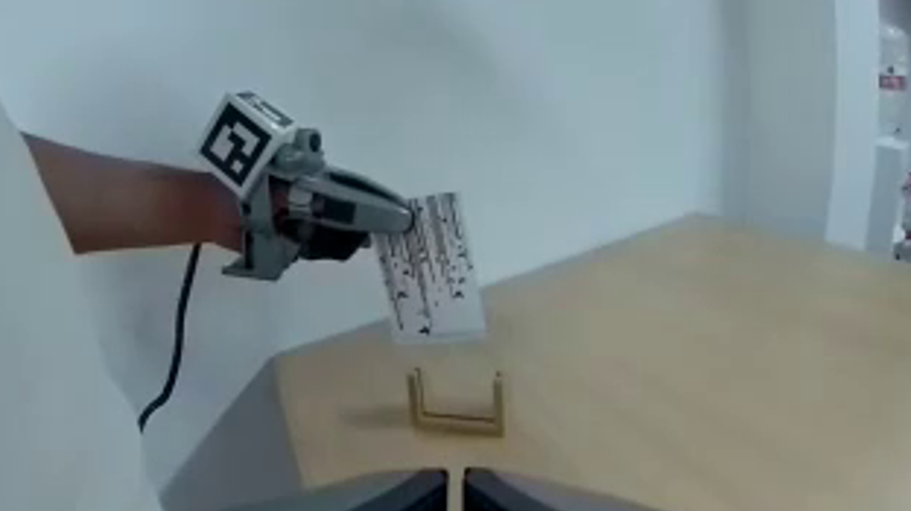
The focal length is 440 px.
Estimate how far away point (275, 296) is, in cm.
60.1
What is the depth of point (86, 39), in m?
0.41
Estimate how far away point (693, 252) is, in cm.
79.8
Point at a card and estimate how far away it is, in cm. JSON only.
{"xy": [433, 290], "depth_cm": 39.9}
